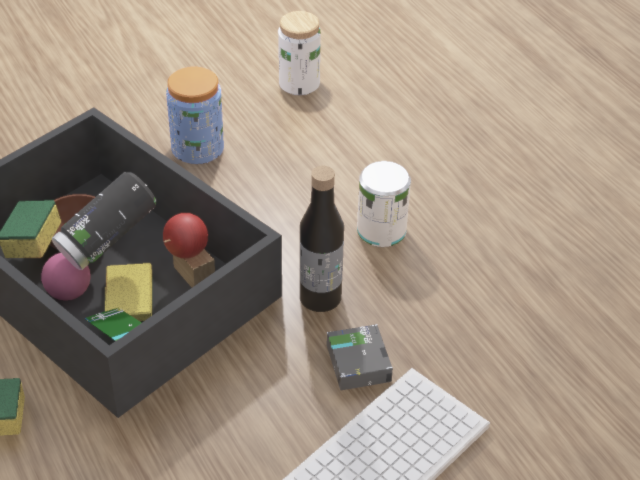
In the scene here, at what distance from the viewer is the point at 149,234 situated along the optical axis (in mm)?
1766

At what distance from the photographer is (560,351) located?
1618 millimetres

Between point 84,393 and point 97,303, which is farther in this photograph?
point 97,303

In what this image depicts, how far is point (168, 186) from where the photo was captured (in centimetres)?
172.8

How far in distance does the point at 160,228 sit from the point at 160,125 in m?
0.250

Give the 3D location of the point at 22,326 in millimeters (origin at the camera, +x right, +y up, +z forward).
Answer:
(-402, -117, 1606)

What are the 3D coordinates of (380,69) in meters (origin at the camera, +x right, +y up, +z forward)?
(0.106, 0.298, 2.077)

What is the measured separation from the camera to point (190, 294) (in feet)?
4.986

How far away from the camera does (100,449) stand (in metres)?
1.491

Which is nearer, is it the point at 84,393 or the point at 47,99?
the point at 84,393

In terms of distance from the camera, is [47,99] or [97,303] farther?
[47,99]

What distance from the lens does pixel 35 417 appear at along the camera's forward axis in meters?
1.525

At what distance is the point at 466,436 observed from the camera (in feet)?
4.908

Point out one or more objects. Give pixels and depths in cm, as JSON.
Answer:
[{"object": "box", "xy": [359, 357], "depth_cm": 156.7}, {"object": "jar", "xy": [104, 220], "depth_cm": 159.1}]

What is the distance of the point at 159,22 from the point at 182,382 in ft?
2.781

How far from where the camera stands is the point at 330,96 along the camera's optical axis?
6.626 feet

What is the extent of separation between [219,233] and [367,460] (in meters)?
0.414

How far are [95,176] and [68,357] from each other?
0.404 metres
